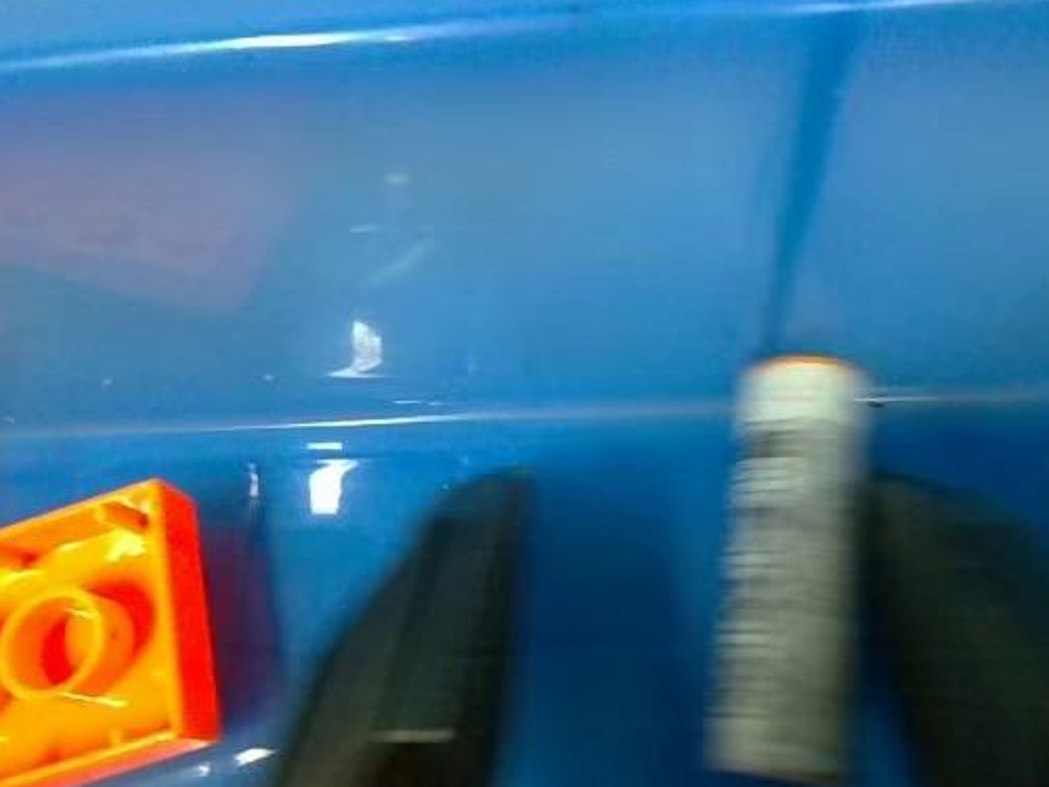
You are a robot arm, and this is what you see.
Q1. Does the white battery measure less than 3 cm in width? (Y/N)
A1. Y

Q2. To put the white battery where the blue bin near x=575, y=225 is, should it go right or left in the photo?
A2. left

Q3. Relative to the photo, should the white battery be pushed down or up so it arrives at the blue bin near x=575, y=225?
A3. up

